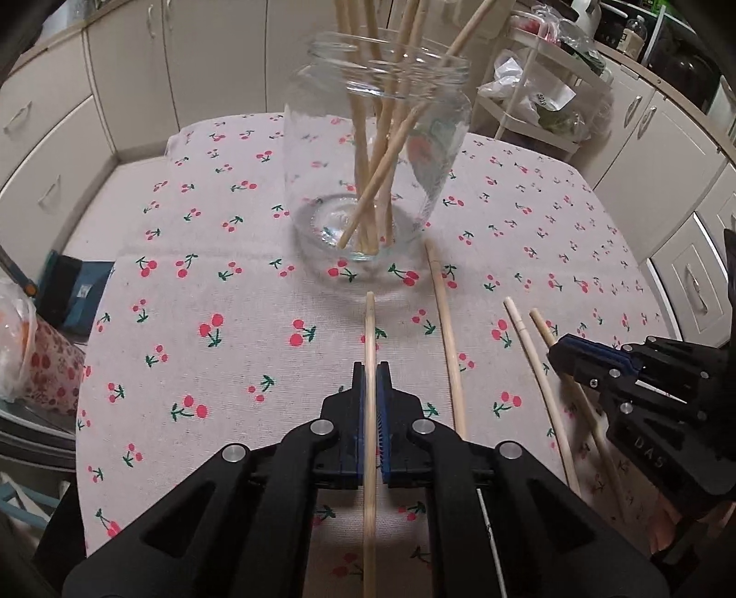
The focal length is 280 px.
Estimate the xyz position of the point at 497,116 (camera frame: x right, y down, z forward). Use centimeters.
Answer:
(40.2, -56.2, 67.0)

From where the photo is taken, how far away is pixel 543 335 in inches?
6.27

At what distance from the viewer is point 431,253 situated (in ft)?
0.59

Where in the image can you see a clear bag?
(19, 350)

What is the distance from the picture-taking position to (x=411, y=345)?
14.4 centimetres

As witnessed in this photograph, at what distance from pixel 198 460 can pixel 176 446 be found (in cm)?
1.3

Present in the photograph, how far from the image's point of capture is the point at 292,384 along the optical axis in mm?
124

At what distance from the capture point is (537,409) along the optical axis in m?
0.13

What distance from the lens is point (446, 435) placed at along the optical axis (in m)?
0.07

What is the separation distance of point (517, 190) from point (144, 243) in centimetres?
32.2

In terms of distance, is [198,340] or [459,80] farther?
[198,340]

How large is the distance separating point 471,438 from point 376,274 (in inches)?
4.08

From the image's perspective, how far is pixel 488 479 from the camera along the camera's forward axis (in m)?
0.06

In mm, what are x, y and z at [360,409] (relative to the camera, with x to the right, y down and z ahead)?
(-2, 37, 92)

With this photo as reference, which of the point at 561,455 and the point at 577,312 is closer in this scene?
the point at 561,455

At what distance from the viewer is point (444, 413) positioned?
0.13 metres

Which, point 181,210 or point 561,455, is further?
point 181,210

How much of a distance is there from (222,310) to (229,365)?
0.101 ft

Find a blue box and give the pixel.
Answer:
[78, 295]
